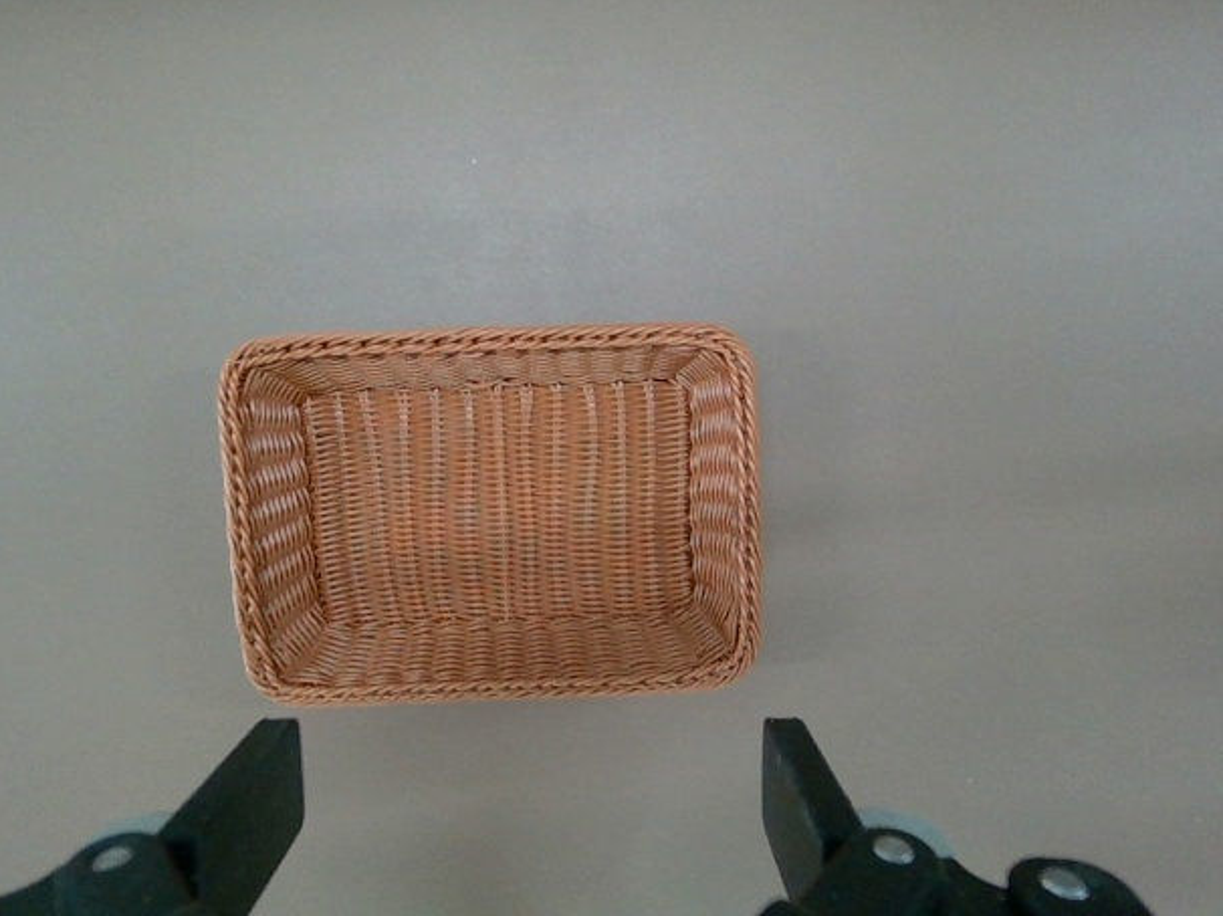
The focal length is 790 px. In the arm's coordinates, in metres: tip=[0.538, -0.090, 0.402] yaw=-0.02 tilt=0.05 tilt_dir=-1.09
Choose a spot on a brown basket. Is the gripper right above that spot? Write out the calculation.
Brown basket: pixel (477, 513)
Going straight down, the gripper lands at: (556, 454)
Gap right in the picture ≈ -0.058 m
Gap up in the picture ≈ -0.042 m
Picture right, in the arm's axes = (cos(yaw), sin(yaw)) = (cos(-0.02), sin(-0.02)) = (1.000, -0.020)
Picture up, in the arm's axes = (-sin(yaw), cos(yaw)) = (0.020, 1.000)
Move = gap right × picture right + gap up × picture up = -0.058 × (1.000, -0.020) + (-0.042) × (0.020, 1.000) = (-0.059, -0.041) m
Goal = tip + move = (0.538, -0.090) + (-0.059, -0.041) = (0.479, -0.131) m
Distance to move = √((-0.059)² + (-0.041)²) = 0.072 m
Lined up (within 0.02 m)? 0.072 ≥ 0.02, so no
